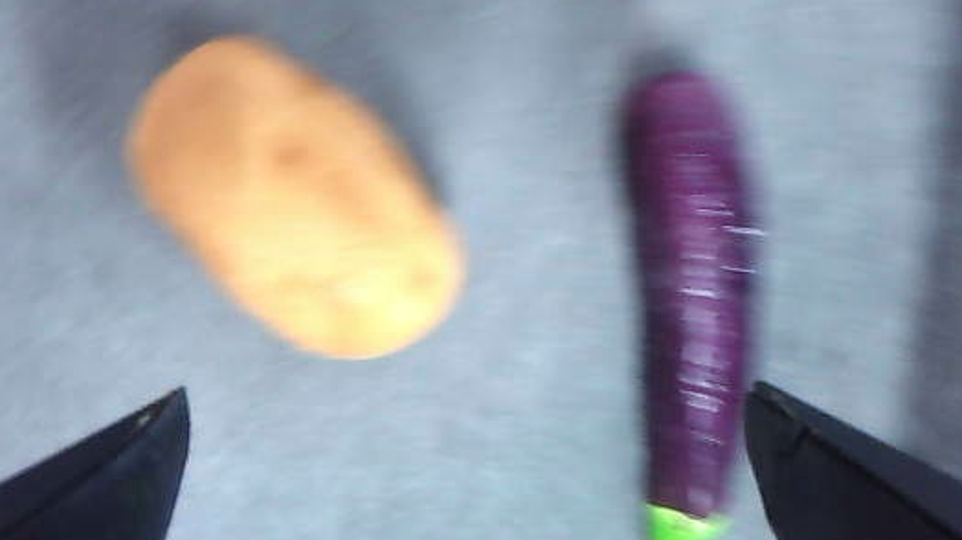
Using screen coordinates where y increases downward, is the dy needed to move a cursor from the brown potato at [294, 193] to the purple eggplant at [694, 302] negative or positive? positive
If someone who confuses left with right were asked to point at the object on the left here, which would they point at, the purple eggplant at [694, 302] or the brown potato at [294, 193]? the purple eggplant
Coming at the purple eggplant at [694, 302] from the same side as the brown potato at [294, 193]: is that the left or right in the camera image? left
